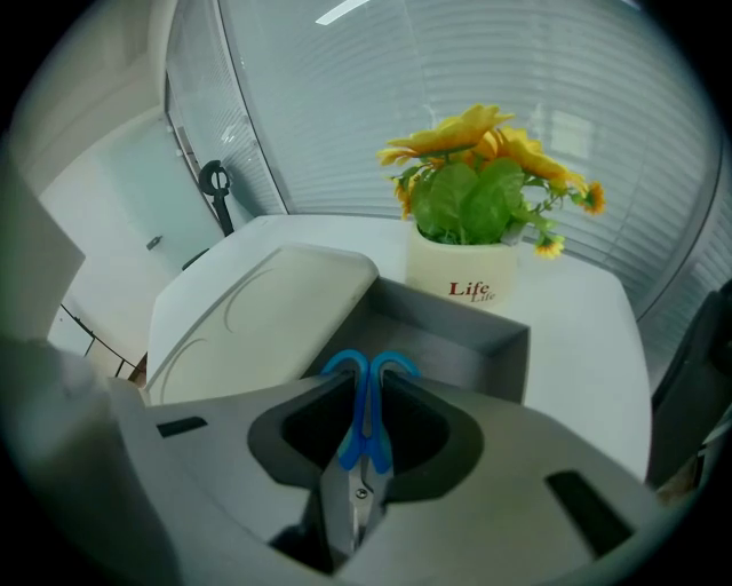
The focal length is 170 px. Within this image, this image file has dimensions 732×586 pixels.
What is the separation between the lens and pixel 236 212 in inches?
37.06

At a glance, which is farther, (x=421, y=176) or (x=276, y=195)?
(x=276, y=195)

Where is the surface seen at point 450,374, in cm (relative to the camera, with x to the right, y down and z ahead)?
(7.0, 7.1, 13.0)

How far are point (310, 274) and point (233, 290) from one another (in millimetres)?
90

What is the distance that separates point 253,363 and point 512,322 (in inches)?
6.89

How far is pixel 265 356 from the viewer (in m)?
0.101

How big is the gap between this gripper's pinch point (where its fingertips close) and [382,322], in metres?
0.079

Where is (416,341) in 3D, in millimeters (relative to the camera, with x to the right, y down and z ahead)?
(47, 48, 157)

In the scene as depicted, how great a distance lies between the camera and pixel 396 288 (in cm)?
14.0

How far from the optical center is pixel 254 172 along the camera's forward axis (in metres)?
0.540

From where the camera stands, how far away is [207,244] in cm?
159.5

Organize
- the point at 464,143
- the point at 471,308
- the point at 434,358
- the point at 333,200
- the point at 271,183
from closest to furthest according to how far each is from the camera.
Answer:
the point at 464,143, the point at 471,308, the point at 434,358, the point at 333,200, the point at 271,183

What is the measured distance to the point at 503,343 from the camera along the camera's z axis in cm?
11.0

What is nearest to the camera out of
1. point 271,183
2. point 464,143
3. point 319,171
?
point 464,143

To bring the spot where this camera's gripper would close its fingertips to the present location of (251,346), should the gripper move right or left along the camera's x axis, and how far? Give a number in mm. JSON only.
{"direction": "left", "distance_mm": 76}

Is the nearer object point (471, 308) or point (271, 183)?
point (471, 308)

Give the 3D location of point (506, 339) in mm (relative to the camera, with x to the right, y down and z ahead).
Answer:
(103, 36, 106)

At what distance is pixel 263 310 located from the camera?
13.0 cm

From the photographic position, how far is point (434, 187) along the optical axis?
0.343ft

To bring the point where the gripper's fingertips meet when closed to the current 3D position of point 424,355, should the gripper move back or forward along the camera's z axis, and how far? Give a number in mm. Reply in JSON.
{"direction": "forward", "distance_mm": 40}

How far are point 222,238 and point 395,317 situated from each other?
8.137 feet

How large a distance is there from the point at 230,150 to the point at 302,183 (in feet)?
1.631

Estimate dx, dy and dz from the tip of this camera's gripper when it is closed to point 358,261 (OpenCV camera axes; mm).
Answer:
(0, -77, 38)

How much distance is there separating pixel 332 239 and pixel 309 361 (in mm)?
292

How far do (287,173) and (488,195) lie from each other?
0.594m

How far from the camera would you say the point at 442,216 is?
0.122 m

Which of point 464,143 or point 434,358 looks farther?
point 434,358
